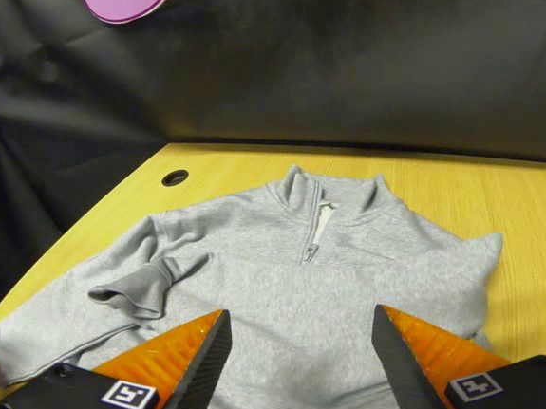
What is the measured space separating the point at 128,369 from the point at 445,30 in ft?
1.619

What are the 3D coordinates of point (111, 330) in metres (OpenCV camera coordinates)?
(-0.191, 0.169, 0.293)

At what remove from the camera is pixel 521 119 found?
1.124 feet

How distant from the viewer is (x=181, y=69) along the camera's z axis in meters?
0.483

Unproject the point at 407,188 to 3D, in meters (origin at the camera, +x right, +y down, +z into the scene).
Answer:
(0.196, -0.025, 0.412)

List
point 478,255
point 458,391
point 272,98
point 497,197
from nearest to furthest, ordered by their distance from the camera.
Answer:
point 458,391, point 478,255, point 497,197, point 272,98

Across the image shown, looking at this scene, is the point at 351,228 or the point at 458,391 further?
the point at 351,228

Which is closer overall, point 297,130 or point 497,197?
point 497,197

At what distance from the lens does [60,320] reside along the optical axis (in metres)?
0.318

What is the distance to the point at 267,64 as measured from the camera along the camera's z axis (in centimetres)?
43.8

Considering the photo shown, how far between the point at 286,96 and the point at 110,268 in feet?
1.353

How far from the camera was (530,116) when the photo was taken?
332mm

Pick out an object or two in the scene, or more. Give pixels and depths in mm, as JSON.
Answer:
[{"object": "garment", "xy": [295, 294], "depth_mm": 314}]

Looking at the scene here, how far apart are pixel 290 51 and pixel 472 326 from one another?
0.457m

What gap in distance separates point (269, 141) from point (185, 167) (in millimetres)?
185

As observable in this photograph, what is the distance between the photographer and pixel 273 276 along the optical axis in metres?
0.342

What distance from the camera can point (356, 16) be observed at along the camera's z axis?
1.104ft

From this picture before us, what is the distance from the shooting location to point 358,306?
273 mm
